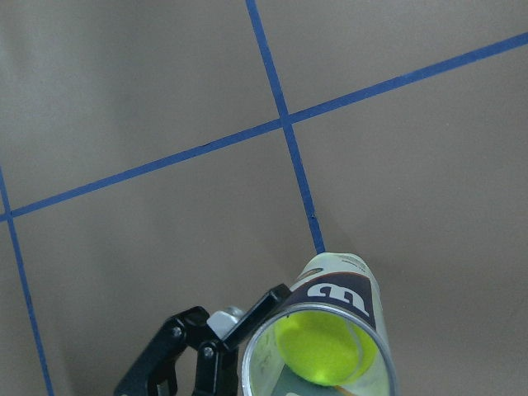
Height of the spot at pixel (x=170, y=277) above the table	0 inches
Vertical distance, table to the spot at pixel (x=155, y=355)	8 inches
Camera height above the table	15 inches
